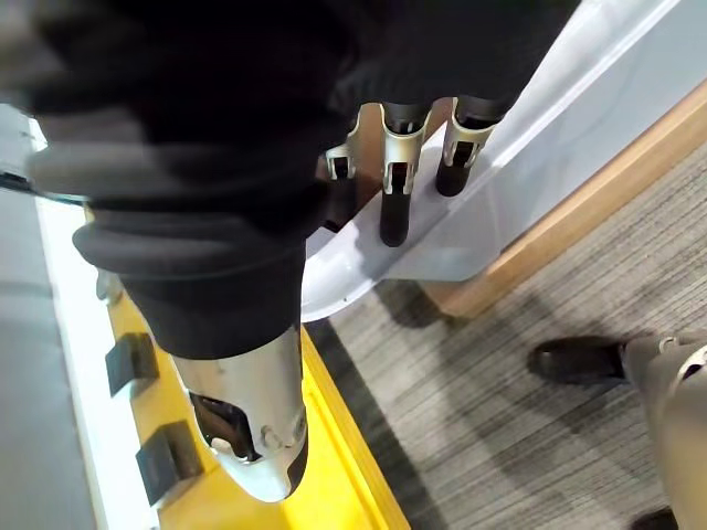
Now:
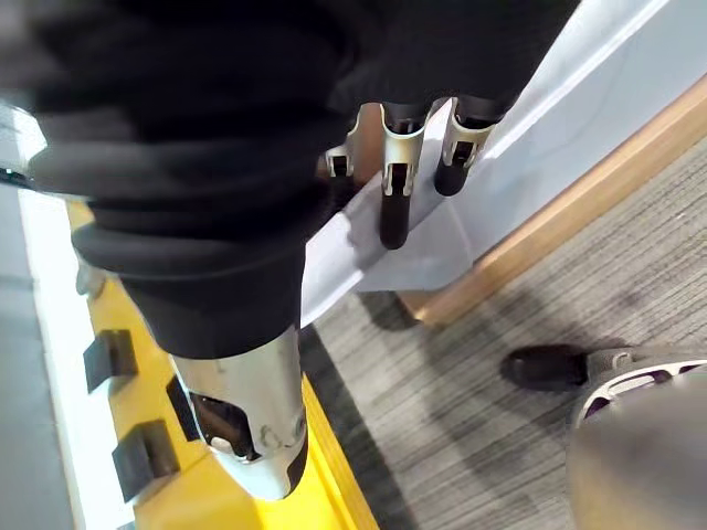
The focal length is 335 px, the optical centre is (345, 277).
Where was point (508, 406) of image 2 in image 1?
[537, 401]
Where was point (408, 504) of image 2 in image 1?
[435, 503]
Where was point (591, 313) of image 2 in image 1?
[621, 302]
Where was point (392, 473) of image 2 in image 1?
[418, 472]
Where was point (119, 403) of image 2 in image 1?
[142, 405]
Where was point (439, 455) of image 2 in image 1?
[465, 453]
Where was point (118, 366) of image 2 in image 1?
[140, 369]
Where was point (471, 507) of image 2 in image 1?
[501, 506]
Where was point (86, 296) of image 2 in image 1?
[106, 301]
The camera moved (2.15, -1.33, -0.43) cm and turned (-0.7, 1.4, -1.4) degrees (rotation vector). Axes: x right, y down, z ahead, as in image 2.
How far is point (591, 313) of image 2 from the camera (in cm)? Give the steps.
Same point in image 1: (621, 302)
Lens distortion: small
Corrected for the turn = (621, 302) rotated by (0.7, -1.4, 1.4) degrees = (607, 304)
Shift in x = 607 − 591 = 16 px
Pixels from centre = 607 − 345 = 262 px
Depth = (focal length × move right − pixels from centre × move ahead) ÷ shift = (335 × 2.15 − 262 × (-0.43)) ÷ 16 = (720.25 − (-112.66)) ÷ 16 = 832.91 ÷ 16 = 52.1 cm
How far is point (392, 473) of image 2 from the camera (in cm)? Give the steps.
Same point in image 1: (418, 472)
Lens distortion: small
Corrected for the turn = (418, 472) rotated by (0.7, -1.4, 1.4) degrees = (404, 467)
Shift in x = 404 − 392 = 12 px
Pixels from centre = 404 − 345 = 59 px
Depth = (focal length × move right − pixels from centre × move ahead) ÷ shift = (335 × 2.15 − 59 × (-0.43)) ÷ 12 = (720.25 − (-25.37)) ÷ 12 = 745.62 ÷ 12 = 62.1 cm
